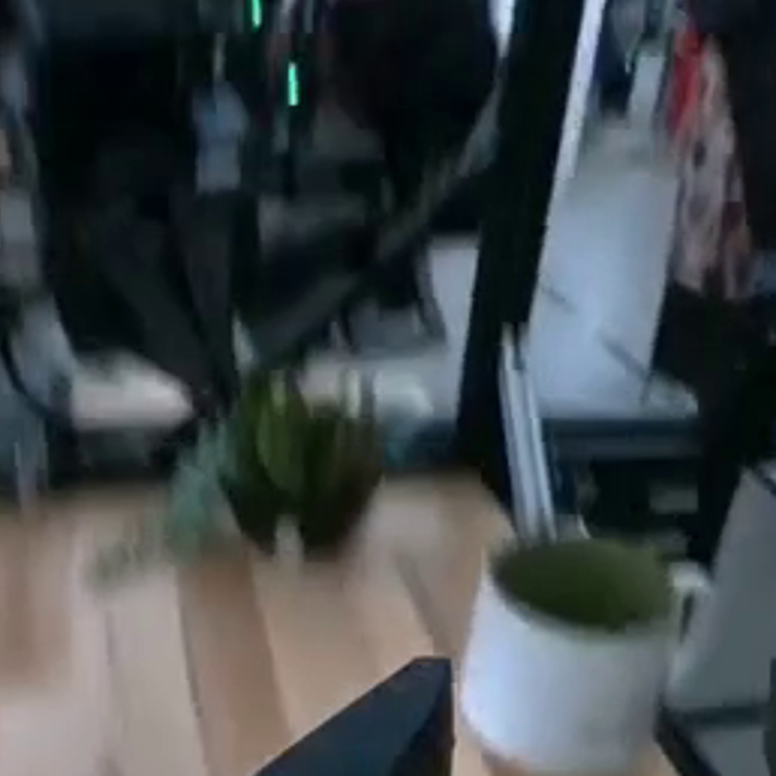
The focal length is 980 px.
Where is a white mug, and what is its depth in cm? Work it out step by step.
Pixel: (578, 600)
Endpoints: (529, 772), (608, 541)
Size in the image = sqrt((608 - 529)^2 + (772 - 541)^2) = 244 px
True size ≈ 12.2 cm
Distance from the camera = focal length * true size / size in the image = 980 * 12.2 / 244 = 49.0 cm
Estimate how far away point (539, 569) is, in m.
0.495
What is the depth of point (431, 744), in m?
0.089
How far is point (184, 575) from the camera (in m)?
0.576
